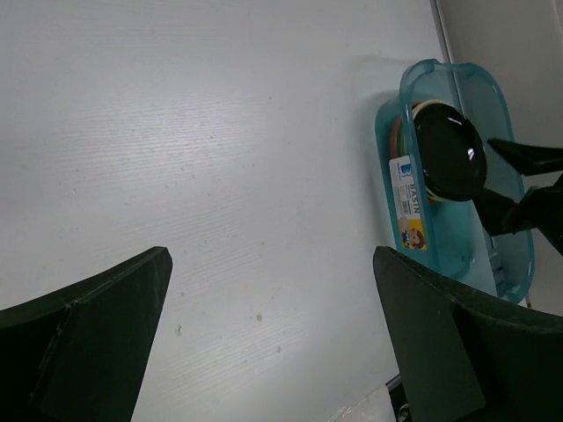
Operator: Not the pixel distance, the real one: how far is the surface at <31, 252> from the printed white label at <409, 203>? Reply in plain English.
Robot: The direct distance between the surface at <31, 252> and the printed white label at <409, 203> works out to 0.41 meters.
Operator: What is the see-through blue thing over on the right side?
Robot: It is a translucent plastic bin with items inside.
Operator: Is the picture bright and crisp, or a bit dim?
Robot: It is a bit dim and greyish, with soft detail.
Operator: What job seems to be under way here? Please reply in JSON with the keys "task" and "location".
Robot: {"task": "handling items in a container", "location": "pale tabletop"}
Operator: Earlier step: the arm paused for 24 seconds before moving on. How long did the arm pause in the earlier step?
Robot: 24 seconds
